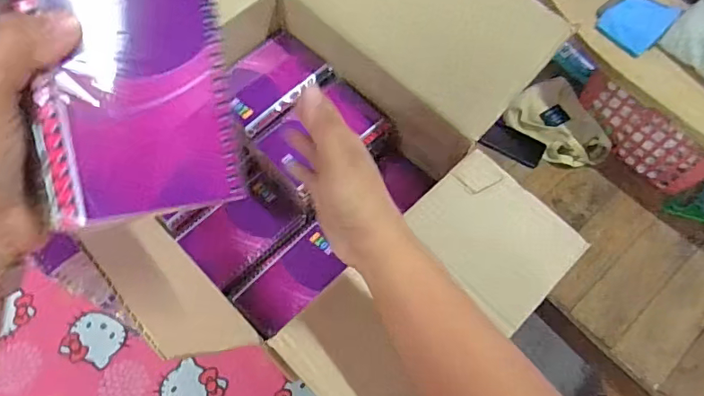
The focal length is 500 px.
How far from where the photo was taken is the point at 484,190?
480mm

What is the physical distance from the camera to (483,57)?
52.0 centimetres

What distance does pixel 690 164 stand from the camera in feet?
3.56

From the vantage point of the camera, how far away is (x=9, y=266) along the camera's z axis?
24.2 centimetres

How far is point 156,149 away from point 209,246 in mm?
361

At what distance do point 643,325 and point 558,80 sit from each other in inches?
22.98

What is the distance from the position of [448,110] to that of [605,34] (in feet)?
2.49

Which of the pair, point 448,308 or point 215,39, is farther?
point 448,308

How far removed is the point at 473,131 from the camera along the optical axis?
50.3cm

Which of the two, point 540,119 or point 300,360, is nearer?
point 300,360

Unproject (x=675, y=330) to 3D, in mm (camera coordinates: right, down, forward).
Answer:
(674, 277, 1044)

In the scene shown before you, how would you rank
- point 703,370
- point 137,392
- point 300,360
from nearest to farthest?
point 300,360, point 137,392, point 703,370

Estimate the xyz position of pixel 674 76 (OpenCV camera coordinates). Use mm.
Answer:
(656, -245, 1039)

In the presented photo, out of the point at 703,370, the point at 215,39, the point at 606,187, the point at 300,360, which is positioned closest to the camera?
the point at 215,39

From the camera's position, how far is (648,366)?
1.03 meters

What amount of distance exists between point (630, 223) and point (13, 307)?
120.2 centimetres

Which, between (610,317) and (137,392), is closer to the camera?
(137,392)

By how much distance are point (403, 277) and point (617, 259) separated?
3.094 feet

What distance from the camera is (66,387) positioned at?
661mm

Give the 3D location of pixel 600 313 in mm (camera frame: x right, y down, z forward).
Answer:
(530, 247, 1068)

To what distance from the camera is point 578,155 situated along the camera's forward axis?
47.80 inches

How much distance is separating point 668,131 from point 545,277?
31.90 inches

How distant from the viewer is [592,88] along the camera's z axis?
1.17m
